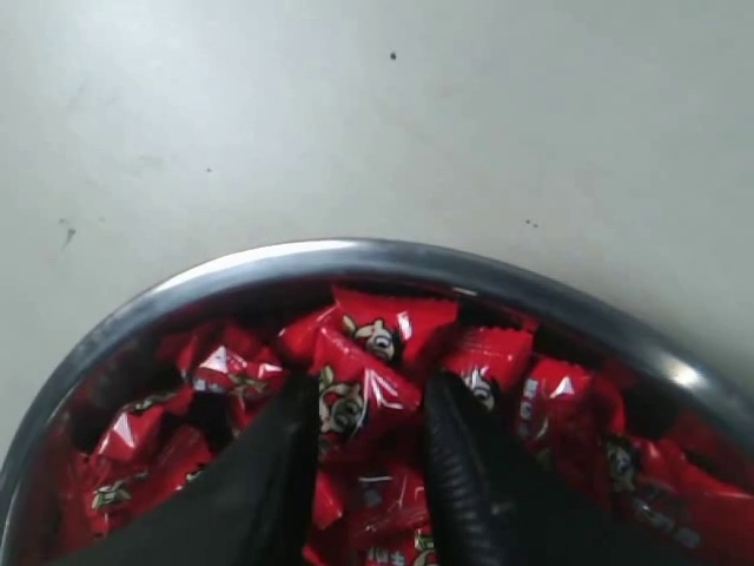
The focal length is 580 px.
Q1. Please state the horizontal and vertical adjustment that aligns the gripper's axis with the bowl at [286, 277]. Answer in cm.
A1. 1.9 cm left; 2.1 cm up

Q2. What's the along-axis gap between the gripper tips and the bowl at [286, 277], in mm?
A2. 22 mm

